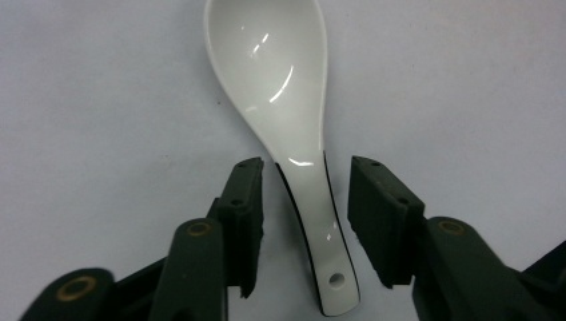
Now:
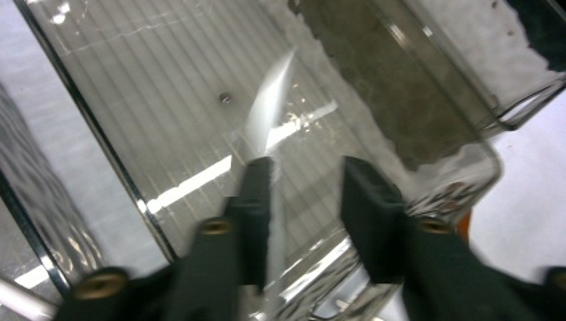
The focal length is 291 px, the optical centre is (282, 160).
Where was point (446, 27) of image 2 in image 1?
out of view
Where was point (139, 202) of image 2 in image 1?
out of view
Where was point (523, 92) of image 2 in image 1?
out of view
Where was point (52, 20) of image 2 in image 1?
out of view
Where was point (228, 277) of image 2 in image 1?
on the gripper
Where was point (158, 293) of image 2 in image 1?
on the gripper
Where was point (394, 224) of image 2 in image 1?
on the gripper
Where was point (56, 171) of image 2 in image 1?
out of view
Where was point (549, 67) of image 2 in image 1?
out of view
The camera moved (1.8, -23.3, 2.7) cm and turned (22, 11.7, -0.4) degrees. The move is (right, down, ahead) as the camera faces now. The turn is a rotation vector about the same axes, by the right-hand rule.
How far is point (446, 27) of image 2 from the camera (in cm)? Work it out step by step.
In image 1: out of view, so can't triangulate
Estimated depth ≈ 29.8 cm
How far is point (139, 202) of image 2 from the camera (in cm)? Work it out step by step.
In image 1: out of view, so can't triangulate
Estimated depth ≈ 16.1 cm
